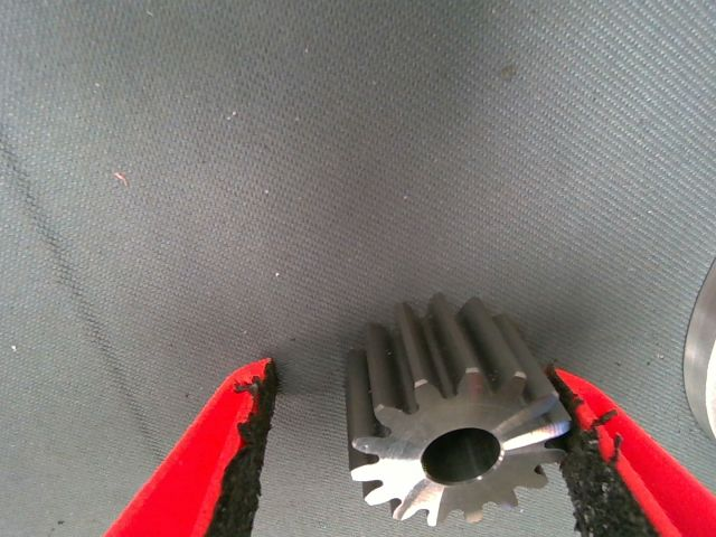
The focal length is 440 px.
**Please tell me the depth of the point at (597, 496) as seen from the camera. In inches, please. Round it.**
About 3 inches from the camera.

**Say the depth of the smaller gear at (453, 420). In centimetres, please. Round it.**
7 centimetres from the camera.

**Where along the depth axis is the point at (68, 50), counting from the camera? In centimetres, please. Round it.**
It's about 7 centimetres away.

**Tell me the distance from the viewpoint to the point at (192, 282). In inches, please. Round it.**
It's roughly 3 inches from the lens.

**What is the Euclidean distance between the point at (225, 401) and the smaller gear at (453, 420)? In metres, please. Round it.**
Looks like 0.04 metres.

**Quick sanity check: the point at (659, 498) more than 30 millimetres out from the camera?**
yes

